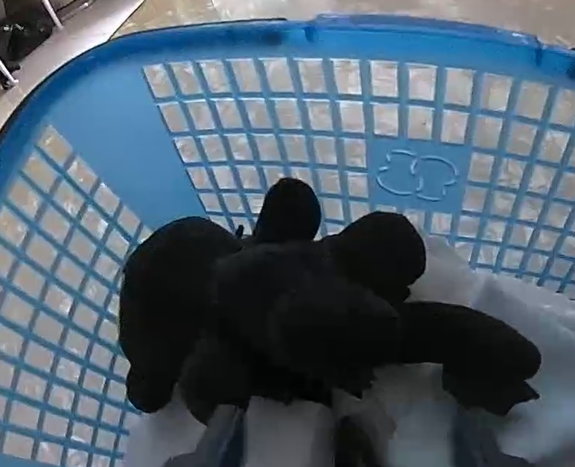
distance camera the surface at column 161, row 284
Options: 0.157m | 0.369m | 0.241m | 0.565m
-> 0.157m
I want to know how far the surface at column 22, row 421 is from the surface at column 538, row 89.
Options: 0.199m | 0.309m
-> 0.199m
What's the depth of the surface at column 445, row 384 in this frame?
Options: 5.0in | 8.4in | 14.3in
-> 5.0in
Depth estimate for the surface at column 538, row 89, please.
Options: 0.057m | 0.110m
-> 0.110m
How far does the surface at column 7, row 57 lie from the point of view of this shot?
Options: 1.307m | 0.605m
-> 1.307m
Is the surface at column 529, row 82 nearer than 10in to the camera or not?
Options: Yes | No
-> Yes
